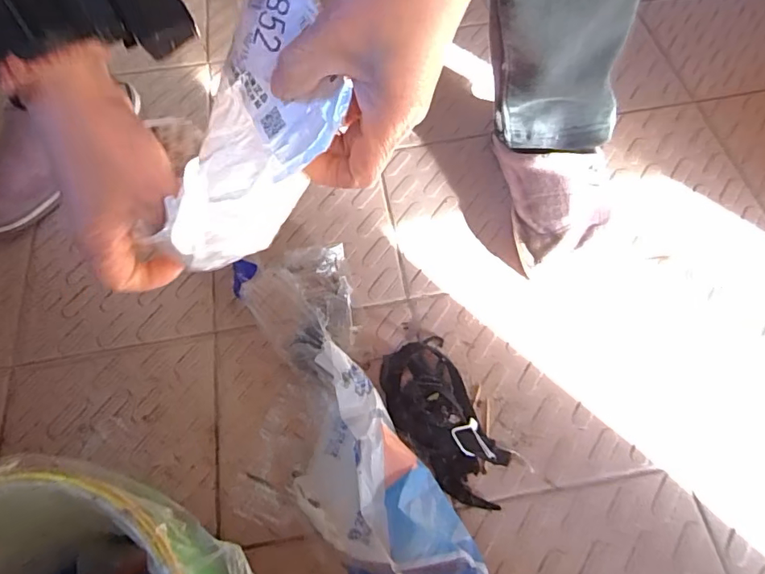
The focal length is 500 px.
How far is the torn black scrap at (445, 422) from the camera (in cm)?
44.8
